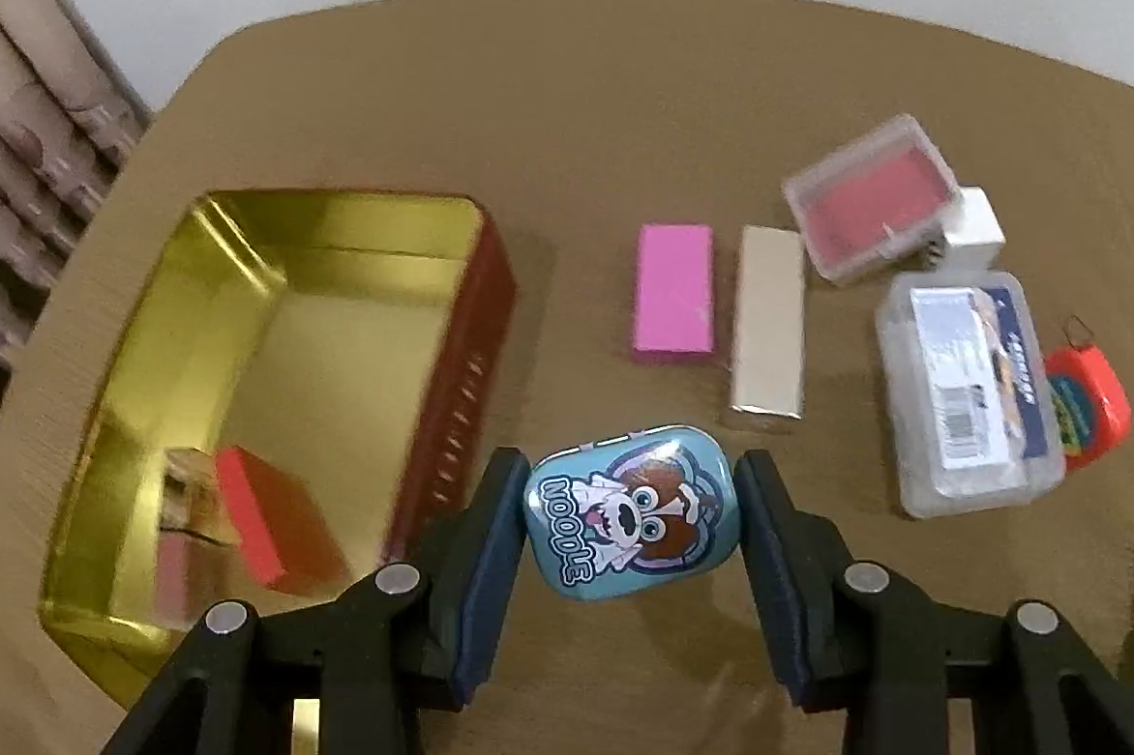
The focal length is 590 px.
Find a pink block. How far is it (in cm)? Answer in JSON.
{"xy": [673, 290], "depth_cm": 24.4}
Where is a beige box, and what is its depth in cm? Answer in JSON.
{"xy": [770, 329], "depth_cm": 22.8}
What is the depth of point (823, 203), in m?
0.250
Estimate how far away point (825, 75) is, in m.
0.319
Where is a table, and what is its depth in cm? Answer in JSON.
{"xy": [599, 111], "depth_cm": 31.5}
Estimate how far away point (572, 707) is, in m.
0.179
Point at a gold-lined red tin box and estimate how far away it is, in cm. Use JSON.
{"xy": [289, 275], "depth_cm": 26.8}
